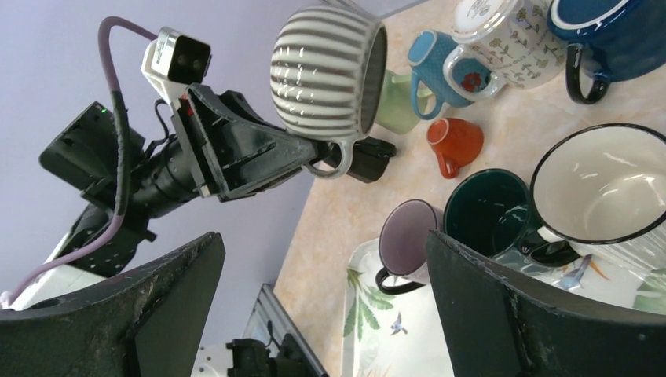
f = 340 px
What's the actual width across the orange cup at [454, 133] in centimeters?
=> 6.7 cm
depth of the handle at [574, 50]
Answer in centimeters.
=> 30.6 cm
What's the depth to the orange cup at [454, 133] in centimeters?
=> 43.4 cm
